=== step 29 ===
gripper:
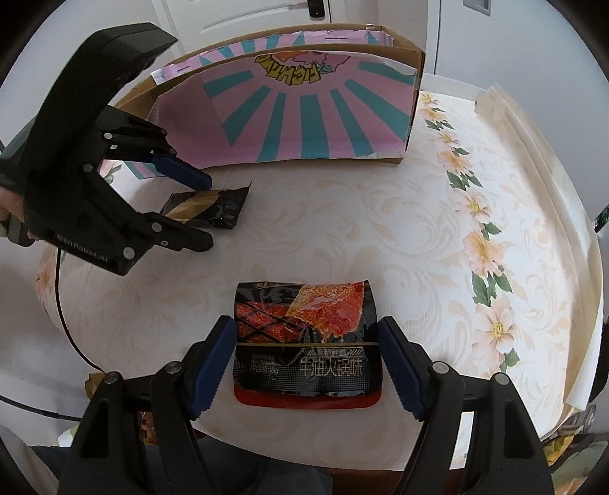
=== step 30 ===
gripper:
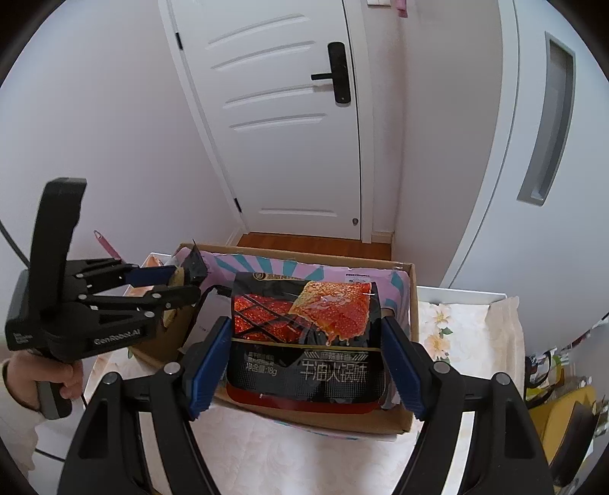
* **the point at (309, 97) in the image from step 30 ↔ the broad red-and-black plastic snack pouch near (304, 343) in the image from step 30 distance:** 0.998 m
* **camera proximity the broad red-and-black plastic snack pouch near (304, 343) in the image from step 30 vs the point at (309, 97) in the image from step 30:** the broad red-and-black plastic snack pouch near (304, 343) in the image from step 30
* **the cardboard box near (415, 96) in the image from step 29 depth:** 0.117 m
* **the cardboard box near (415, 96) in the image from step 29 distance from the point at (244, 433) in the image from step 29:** 0.236 m
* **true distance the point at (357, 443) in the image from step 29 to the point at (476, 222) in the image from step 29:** 0.168 m
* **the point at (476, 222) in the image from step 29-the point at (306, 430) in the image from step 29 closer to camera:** the point at (306, 430) in the image from step 29
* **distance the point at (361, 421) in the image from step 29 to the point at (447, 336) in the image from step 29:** 0.067 m
